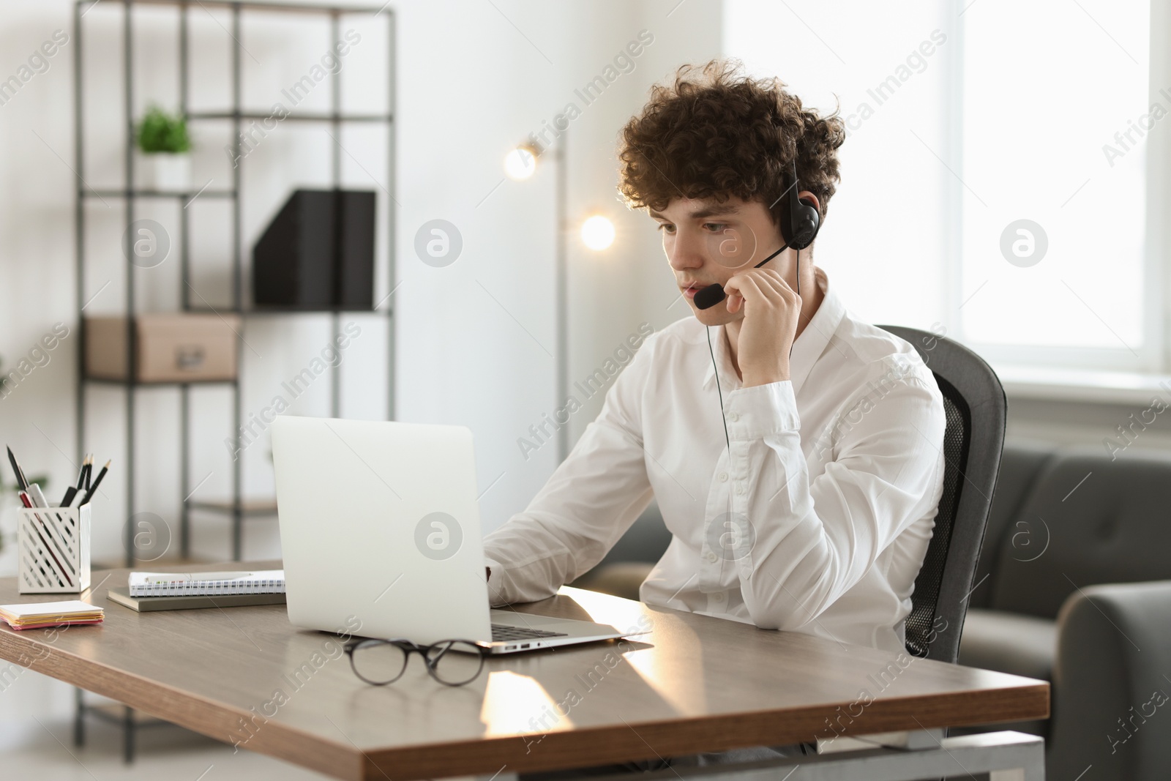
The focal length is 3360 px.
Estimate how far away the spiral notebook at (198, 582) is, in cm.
406.9
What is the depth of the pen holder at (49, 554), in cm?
415.5
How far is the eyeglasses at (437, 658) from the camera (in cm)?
371.6
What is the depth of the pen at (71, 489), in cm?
421.2
